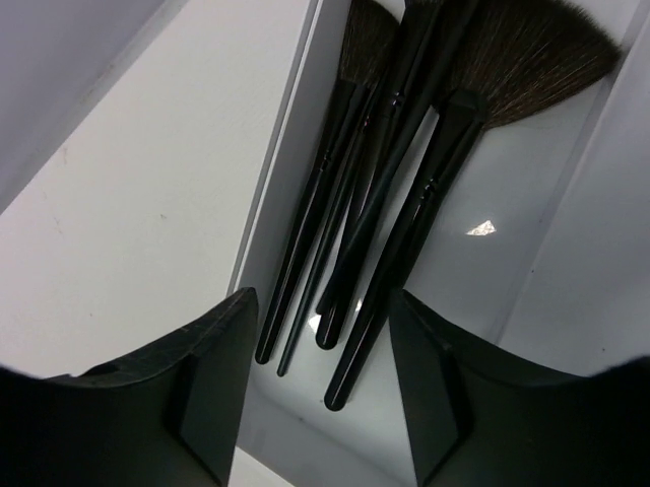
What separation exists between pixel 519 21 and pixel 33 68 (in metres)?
0.27

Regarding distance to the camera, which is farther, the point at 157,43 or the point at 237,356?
the point at 157,43

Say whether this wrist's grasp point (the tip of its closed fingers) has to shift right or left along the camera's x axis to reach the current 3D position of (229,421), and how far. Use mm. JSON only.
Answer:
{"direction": "left", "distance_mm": 26}

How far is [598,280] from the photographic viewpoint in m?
0.14

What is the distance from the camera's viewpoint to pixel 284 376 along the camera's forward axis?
205 mm

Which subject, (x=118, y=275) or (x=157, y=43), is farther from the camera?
(x=118, y=275)

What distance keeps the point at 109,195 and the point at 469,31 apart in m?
0.23

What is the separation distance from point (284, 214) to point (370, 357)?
77 mm

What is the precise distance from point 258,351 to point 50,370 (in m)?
0.20

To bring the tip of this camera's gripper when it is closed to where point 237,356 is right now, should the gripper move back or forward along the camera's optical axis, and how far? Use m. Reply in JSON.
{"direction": "back", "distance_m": 0.029}

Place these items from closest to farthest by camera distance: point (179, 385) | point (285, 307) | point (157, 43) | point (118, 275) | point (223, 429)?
point (179, 385) → point (223, 429) → point (285, 307) → point (157, 43) → point (118, 275)

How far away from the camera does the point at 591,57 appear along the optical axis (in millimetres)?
134

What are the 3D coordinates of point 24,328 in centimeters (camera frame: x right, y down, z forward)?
(-23.1, 6.7, 30.8)

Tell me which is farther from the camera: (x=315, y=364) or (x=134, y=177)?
(x=134, y=177)

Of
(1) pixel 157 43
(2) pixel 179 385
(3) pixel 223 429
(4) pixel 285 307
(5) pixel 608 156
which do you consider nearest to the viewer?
(2) pixel 179 385

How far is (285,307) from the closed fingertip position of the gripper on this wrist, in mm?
51

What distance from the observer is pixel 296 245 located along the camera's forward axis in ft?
0.61

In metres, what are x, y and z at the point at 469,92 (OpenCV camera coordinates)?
(0.056, -0.057, 0.150)

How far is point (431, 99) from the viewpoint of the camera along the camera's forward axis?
15.8cm

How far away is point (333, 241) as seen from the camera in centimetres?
18.6

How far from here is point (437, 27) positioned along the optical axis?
0.502ft

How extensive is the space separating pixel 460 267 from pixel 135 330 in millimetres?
204

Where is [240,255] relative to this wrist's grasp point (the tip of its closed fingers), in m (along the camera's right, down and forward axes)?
(-0.034, -0.015, 0.021)

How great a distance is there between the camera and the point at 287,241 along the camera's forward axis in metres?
0.19

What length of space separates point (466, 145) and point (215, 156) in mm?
131

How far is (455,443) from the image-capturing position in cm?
7.4

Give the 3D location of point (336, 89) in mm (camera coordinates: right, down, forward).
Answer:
(7, -66, 172)
